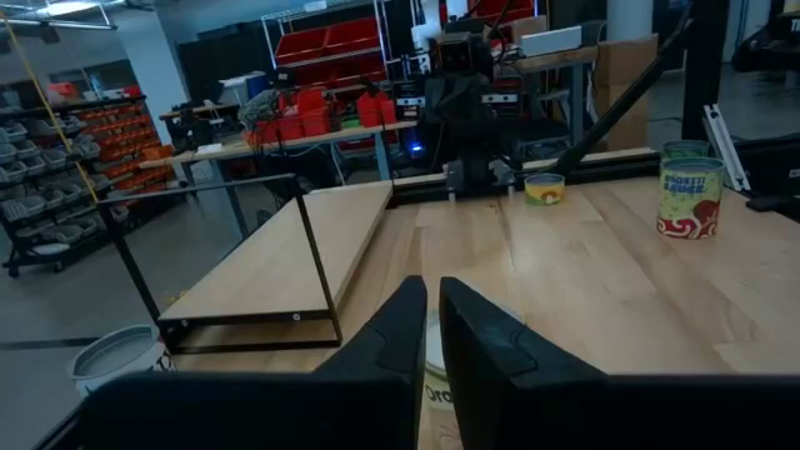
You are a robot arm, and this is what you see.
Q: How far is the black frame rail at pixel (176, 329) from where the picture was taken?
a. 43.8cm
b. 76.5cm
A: a
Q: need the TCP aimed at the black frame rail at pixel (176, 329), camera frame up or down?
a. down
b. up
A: a
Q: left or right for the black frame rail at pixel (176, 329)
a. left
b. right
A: a
